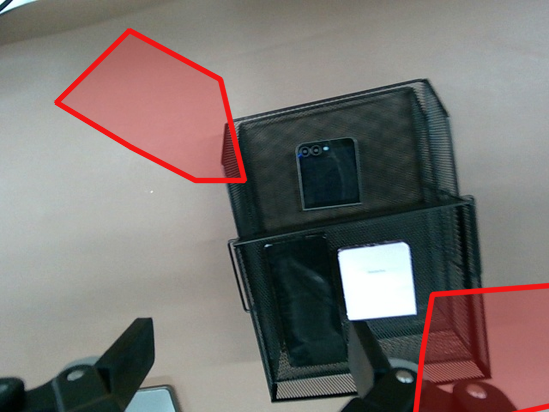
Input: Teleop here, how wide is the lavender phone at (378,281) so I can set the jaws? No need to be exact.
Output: 3 inches.
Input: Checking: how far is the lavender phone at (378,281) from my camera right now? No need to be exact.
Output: 14 inches.
